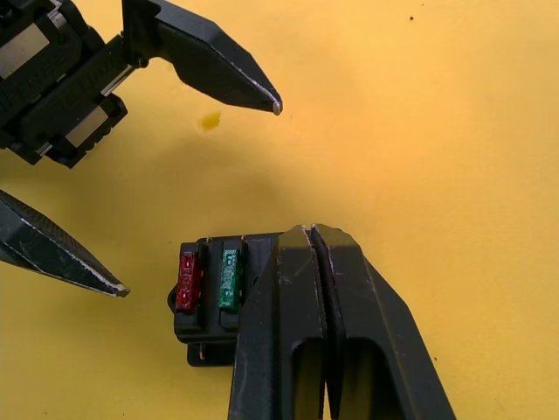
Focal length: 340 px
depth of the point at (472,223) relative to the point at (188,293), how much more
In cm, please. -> 2.6
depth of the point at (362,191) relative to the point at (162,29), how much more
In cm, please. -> 2.8
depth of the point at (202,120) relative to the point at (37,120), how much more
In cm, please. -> 4.1
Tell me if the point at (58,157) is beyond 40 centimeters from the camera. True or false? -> False.
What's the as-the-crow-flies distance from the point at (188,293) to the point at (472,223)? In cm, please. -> 11.7
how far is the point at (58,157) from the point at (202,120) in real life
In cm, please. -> 6.5
